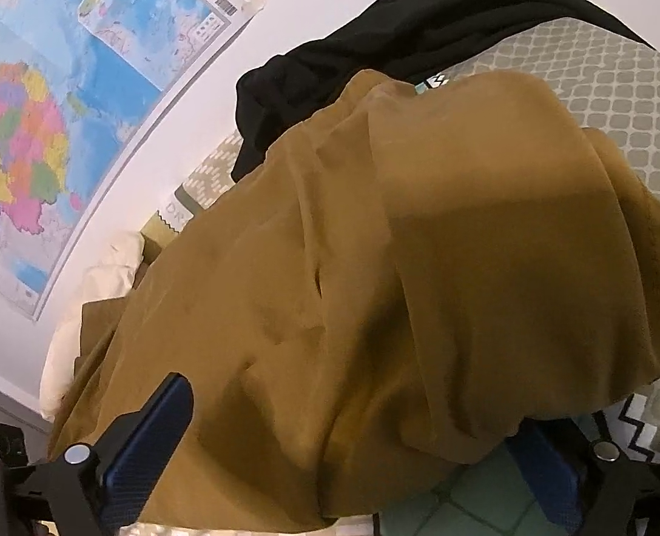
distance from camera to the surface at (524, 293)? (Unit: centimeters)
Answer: 7 cm.
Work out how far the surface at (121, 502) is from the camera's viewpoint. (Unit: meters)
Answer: 0.06 m.
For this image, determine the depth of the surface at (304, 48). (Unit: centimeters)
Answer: 31 cm.
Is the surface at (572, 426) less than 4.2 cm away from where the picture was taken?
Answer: No.
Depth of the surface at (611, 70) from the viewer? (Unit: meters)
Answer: 0.14 m.
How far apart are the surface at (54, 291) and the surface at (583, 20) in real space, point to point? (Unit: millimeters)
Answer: 1025 mm.
